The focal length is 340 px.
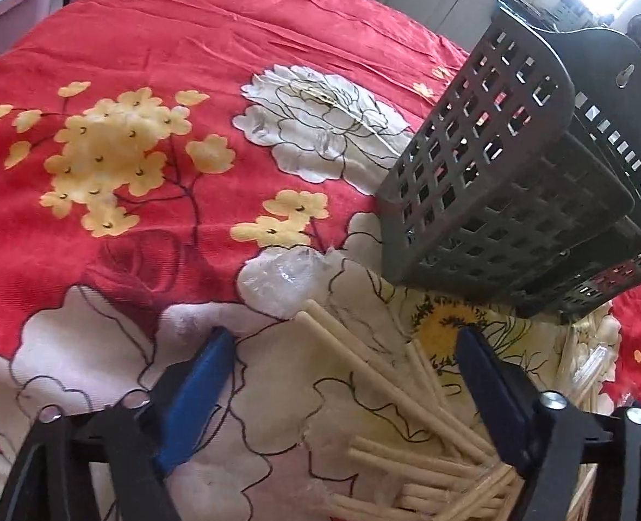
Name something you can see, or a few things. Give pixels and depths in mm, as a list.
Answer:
- loose wooden chopsticks [428,407]: 132 mm
- red floral cloth [150,38]: 169 mm

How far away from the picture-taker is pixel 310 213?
157mm

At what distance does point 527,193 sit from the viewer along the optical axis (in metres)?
0.096

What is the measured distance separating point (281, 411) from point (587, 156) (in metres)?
0.135

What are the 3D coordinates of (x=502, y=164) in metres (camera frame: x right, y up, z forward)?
(0.058, 0.031, 0.094)

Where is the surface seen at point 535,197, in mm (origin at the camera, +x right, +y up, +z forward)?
(74, 21, 97)

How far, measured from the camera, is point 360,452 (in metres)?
0.111

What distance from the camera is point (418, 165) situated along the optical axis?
0.492 feet

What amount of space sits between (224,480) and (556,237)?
157mm

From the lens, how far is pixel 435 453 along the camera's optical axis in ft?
0.400

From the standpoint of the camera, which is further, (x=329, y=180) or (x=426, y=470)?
(x=329, y=180)

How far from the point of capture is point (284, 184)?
16.0 cm

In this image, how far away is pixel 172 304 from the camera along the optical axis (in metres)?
0.100

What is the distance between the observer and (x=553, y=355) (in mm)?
171

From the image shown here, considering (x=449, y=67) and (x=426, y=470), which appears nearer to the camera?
(x=426, y=470)

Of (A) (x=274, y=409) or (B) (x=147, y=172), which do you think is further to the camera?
(B) (x=147, y=172)

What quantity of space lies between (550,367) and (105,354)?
229 mm

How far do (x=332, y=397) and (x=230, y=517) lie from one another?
0.060m
